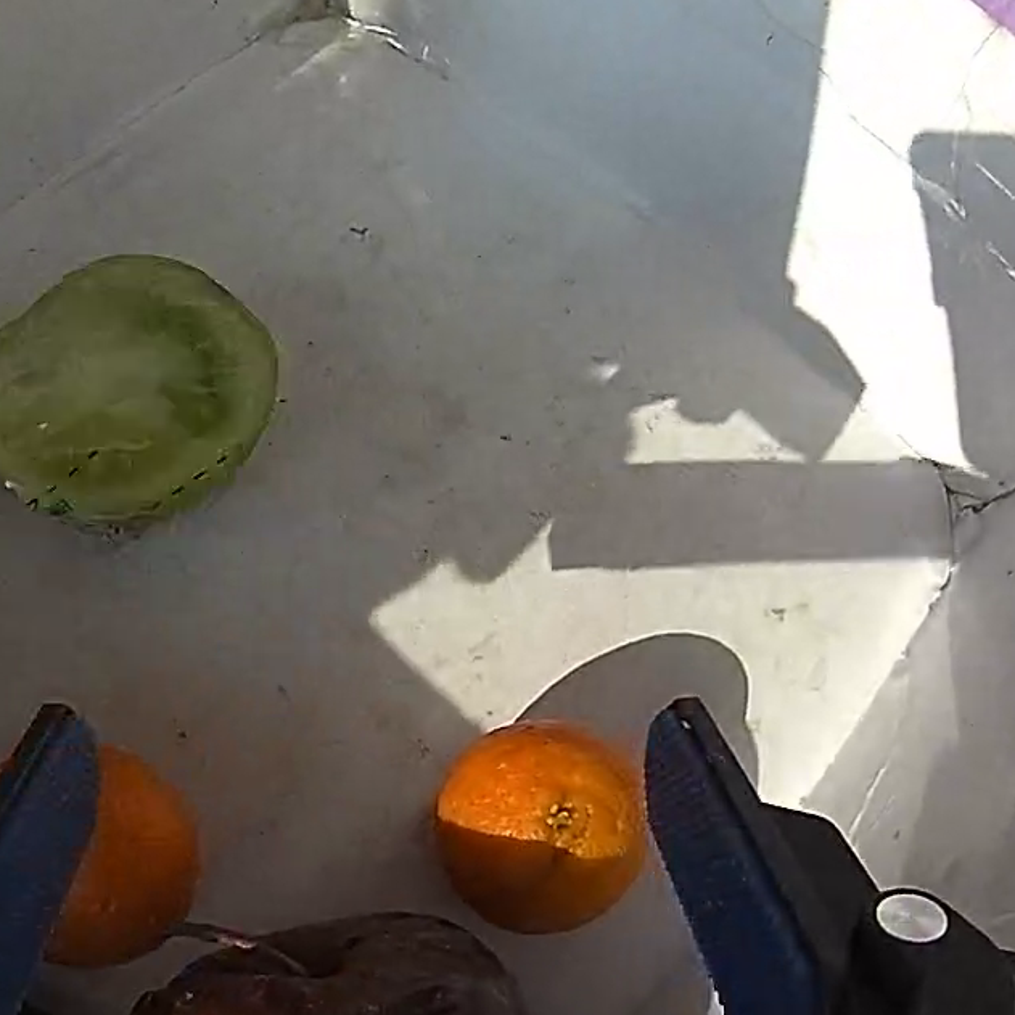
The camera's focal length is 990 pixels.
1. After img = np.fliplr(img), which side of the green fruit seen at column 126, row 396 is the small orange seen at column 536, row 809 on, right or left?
left
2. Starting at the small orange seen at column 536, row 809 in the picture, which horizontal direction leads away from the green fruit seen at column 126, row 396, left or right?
right
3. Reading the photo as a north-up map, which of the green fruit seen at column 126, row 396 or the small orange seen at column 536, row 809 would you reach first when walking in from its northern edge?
the green fruit
